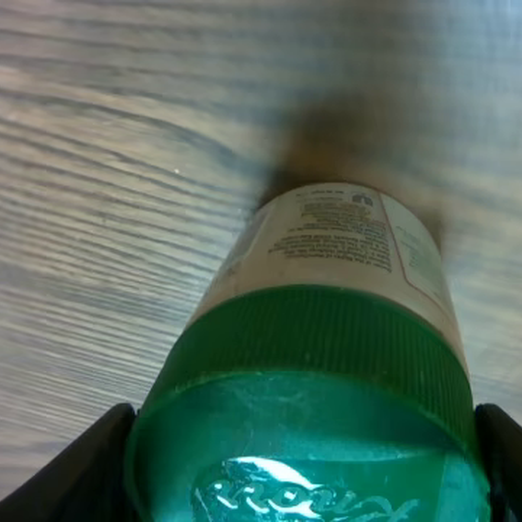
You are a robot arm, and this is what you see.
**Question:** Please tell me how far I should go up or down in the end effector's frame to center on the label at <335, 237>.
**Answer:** 3.3 centimeters up

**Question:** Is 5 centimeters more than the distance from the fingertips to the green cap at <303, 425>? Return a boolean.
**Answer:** True

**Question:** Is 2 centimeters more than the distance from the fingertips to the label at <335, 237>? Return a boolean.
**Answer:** False

